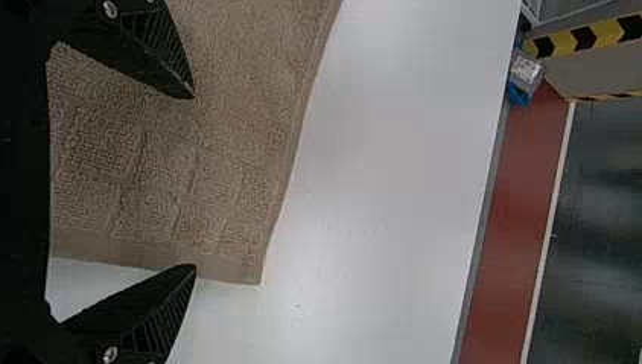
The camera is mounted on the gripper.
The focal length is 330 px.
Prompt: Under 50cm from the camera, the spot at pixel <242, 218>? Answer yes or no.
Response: yes

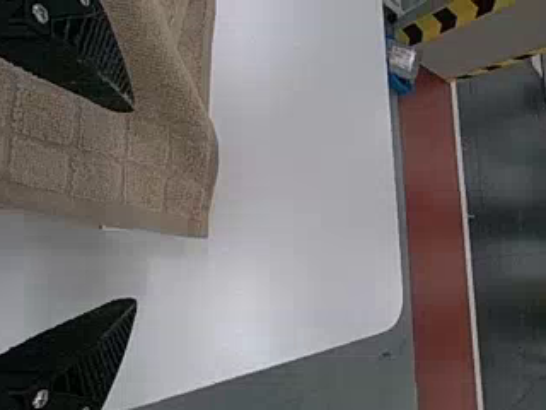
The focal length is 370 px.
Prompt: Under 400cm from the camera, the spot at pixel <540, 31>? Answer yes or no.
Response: yes

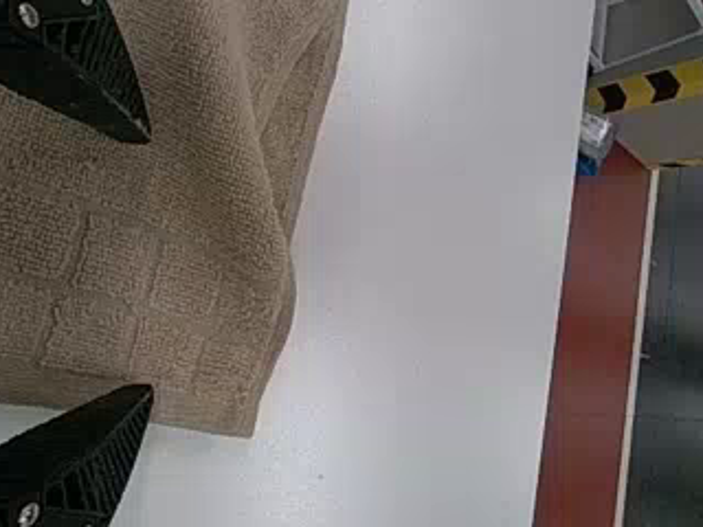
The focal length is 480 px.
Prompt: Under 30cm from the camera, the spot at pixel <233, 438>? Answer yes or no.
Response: yes

